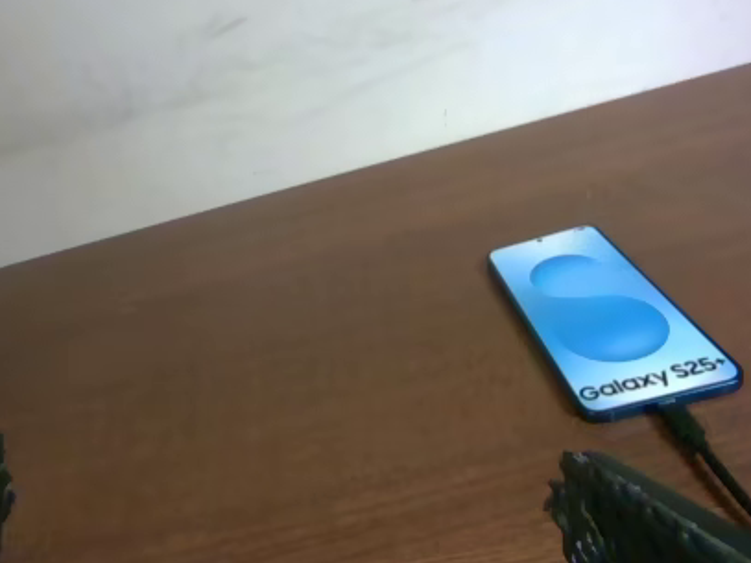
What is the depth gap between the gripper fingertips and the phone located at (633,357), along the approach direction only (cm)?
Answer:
18.3 centimetres.
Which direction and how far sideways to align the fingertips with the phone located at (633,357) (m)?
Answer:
0.175 metres to the right.
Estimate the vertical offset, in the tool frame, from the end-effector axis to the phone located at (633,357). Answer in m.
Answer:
0.104 metres down.
